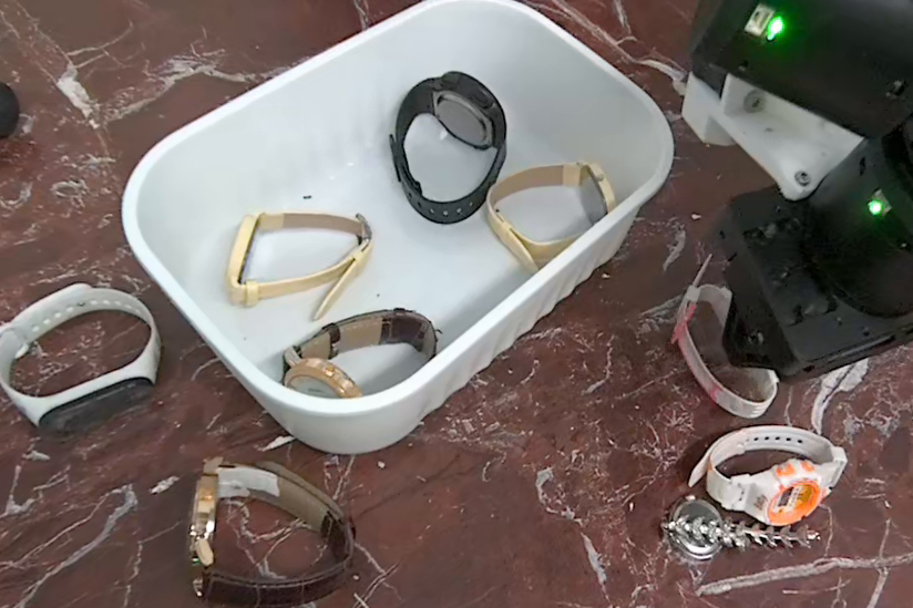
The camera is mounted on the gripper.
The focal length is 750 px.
If the image were flipped so that up becomes down, which side of the brown-strapped watch at x=266, y=480 would the white-and-orange watch at x=776, y=494 be on, left or right?

right

After a quarter turn clockwise, is the brown-strapped watch at x=266, y=480 above or below the white-and-orange watch at x=776, y=494?

above

Would you need to subtract from the white storage box at x=288, y=147's x-coordinate to reach the centre's x?

no

